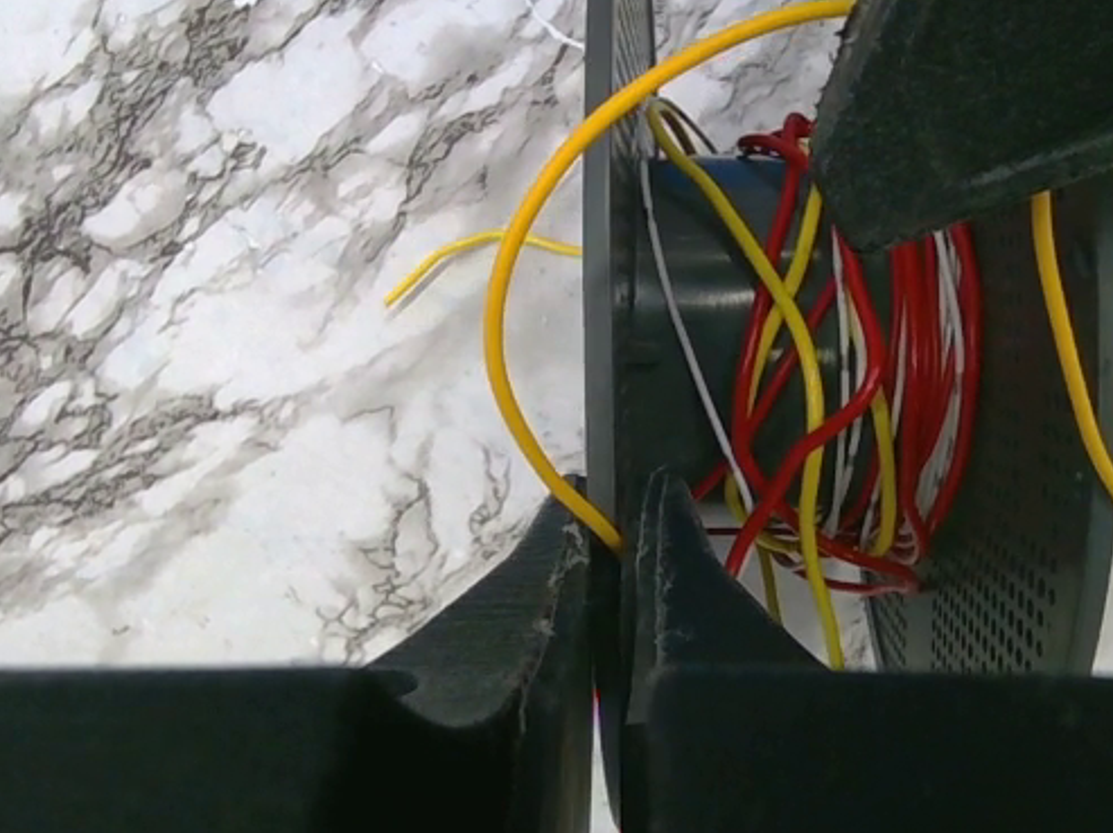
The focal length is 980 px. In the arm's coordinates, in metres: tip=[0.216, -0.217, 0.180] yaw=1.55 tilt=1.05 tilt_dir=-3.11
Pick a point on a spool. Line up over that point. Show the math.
Spool: at (1005, 610)
Going straight down, the gripper lands at: (690, 523)
Gap right in the picture ≈ 0.058 m
Gap up in the picture ≈ -0.017 m
Picture right, in the arm's axes = (cos(yaw), sin(yaw)) = (cos(1.55), sin(1.55)) = (0.021, 1.000)
Picture up, in the arm's axes = (-sin(yaw), cos(yaw)) = (-1.000, 0.021)
Move = gap right * picture right + gap up * picture up = 0.058 * (0.021, 1.000) + (-0.017) * (-1.000, 0.021) = (0.018, 0.058) m
Goal = tip + move = (0.216, -0.217) + (0.018, 0.058) = (0.234, -0.159) m
Length of the move = sqrt(0.018^2 + 0.058^2) = 0.061 m
Lined up before the move (within 0.02 m)? 0.061 >= 0.02, so no
